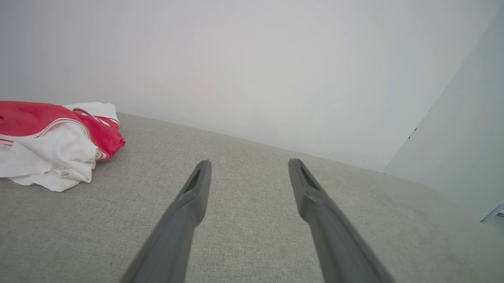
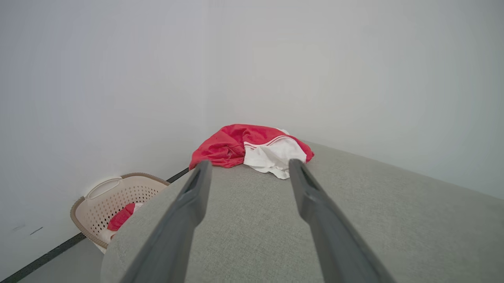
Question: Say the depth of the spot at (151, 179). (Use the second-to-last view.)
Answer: 10.7 inches

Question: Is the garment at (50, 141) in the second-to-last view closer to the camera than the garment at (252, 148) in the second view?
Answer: Yes

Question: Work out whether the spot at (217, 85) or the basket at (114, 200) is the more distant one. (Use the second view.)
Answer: The spot at (217, 85)

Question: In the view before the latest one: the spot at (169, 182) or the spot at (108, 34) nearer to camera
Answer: The spot at (169, 182)

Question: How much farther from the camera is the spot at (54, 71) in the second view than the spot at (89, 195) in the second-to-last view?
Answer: 7.1 inches

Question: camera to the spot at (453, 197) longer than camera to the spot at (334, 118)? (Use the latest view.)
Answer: No

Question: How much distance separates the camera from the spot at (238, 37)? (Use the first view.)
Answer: 18.5 inches

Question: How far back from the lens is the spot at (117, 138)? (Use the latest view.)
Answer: 22.7 inches

